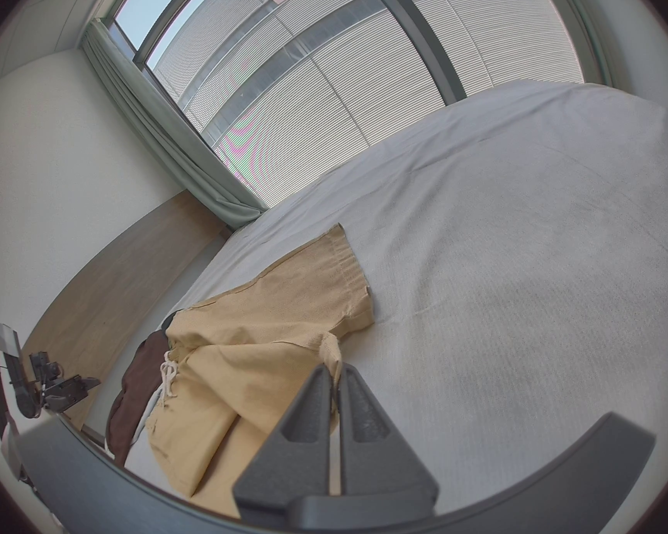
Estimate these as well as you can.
Checking: how far is the spot at column 219, row 106 from my camera right now? Roughly is fine.
Answer: about 940mm
The spot at column 451, row 357 is less than 60mm from camera, true? Reply YES or NO.
Answer: NO
Which of the spot at column 484, row 191 and the spot at column 254, row 228 is the camera farther from?
Answer: the spot at column 254, row 228
Depth of the spot at column 350, row 99 from the viewer? Roughly is fine.
Answer: about 863mm
From the camera, how far is the spot at column 429, row 87? Roughly is fine.
Answer: about 758mm
